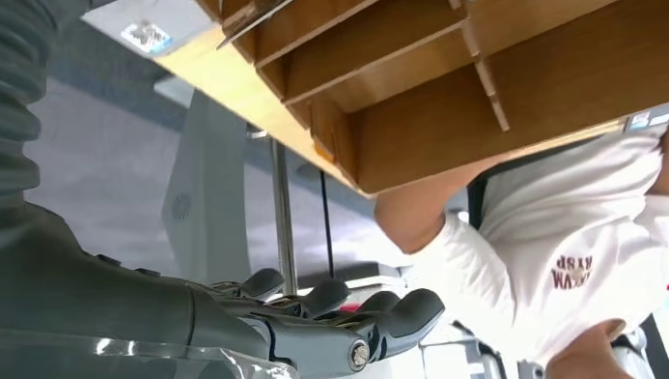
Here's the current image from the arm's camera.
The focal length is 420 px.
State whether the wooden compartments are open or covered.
Open

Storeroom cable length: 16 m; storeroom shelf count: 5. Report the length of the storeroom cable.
The storeroom cable is 16 m long.

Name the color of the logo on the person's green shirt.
The shirt is white; its logo is dark red.

Can you tell if the point seen at (x=410, y=143) is more than 0.14 m away from the camera?
yes

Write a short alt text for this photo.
Black robotic hand near a wooden compartmented unit and a person

